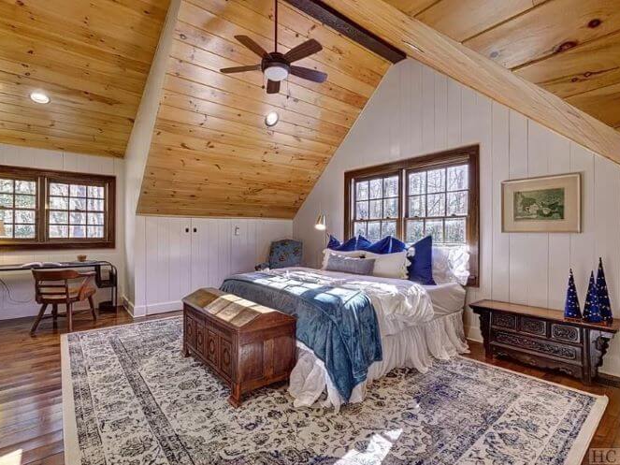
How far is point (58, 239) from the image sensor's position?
15.8 ft

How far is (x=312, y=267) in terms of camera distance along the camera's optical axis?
567 centimetres

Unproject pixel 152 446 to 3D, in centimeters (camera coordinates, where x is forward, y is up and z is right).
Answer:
(183, -120, -88)

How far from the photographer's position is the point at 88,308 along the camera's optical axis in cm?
497

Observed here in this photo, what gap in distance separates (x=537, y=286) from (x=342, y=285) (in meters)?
1.94

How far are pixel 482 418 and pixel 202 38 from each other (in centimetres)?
382

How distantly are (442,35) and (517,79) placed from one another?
45 cm

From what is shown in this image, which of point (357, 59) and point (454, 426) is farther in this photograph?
point (357, 59)

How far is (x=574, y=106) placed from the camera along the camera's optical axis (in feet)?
4.81

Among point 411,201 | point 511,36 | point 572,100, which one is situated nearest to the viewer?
point 511,36

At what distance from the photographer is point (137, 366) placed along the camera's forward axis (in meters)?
2.88

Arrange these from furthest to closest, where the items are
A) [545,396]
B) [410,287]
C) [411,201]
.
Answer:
[411,201], [410,287], [545,396]

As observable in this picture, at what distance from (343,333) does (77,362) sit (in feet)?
8.14

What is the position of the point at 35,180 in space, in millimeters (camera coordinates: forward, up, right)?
(4663, 751, -3948)

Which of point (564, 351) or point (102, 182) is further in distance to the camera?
point (102, 182)

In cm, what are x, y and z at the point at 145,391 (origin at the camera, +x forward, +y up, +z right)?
(245, -119, -124)

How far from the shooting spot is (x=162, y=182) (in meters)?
4.28

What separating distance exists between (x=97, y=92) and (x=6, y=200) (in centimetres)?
209

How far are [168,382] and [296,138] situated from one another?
3.35 metres

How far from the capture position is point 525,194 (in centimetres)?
330

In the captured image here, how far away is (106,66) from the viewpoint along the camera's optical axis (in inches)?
145

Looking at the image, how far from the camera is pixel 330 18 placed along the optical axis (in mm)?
3406
